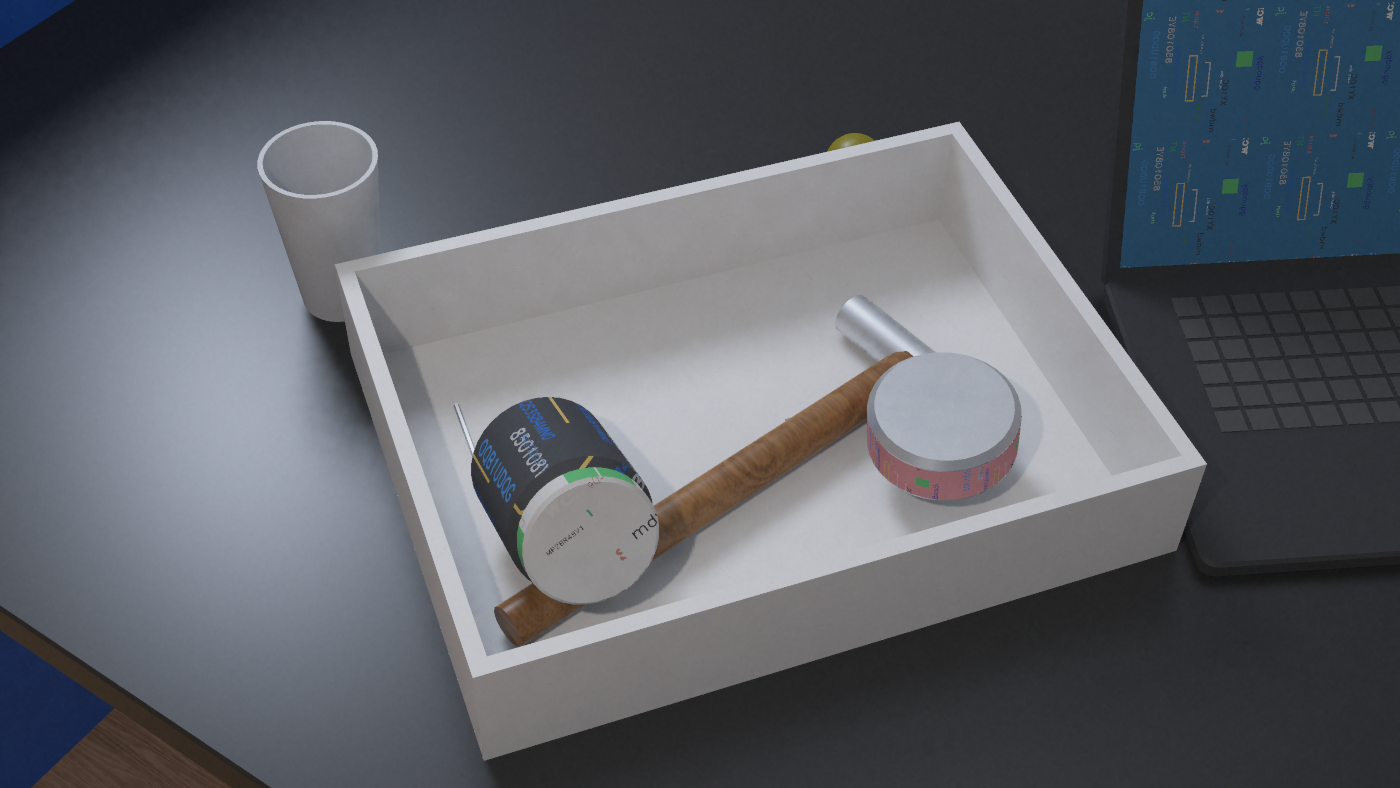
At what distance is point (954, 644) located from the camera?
959 mm

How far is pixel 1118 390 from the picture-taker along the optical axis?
100.2 cm

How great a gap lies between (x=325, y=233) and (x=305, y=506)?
161 millimetres

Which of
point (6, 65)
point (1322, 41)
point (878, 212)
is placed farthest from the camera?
point (6, 65)

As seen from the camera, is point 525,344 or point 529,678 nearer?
point 529,678

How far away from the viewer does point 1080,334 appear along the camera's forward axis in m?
1.03

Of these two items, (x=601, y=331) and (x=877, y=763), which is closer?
(x=877, y=763)

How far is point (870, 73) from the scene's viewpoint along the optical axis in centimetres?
129.0

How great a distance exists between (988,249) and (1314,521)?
0.26m

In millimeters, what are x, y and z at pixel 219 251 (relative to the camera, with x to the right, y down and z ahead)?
(-308, -91, 1153)

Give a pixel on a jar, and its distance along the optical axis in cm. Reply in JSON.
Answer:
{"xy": [565, 500], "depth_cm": 88.8}

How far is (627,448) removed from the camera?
1043 millimetres

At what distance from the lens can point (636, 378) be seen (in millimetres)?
1081

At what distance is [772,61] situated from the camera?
51.08 inches

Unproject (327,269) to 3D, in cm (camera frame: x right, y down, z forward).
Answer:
(-22.2, -7.4, 107.3)

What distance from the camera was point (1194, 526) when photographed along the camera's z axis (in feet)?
3.28

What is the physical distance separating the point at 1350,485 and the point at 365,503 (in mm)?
560

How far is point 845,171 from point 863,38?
0.23 meters
